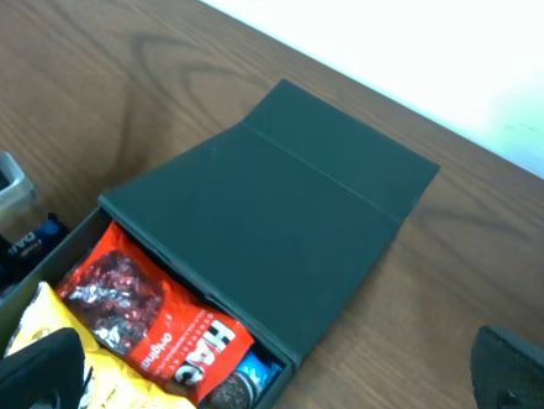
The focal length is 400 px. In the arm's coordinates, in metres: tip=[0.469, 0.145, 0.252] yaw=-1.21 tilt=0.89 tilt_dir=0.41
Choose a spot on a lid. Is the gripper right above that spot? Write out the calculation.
Lid: pixel (270, 213)
Where the gripper would land: (291, 398)
Gap right in the image ~ -0.015 m
Gap up in the image ~ 0.147 m
Image right, in the arm's axes = (cos(yaw), sin(yaw)) = (cos(-1.21), sin(-1.21)) = (0.353, -0.936)
Image up, in the arm's axes = (-sin(yaw), cos(yaw)) = (0.936, 0.353)
Move = gap right * image right + gap up * image up = -0.015 * (0.353, -0.936) + 0.147 * (0.936, 0.353) = (0.132, 0.066) m
Target = tip + move = (0.469, 0.145) + (0.132, 0.066) = (0.601, 0.211) m
Length of the move = sqrt(0.132**2 + 0.066**2) = 0.148 m
Lined up (within 0.02 m)? 0.148 >= 0.02, so no
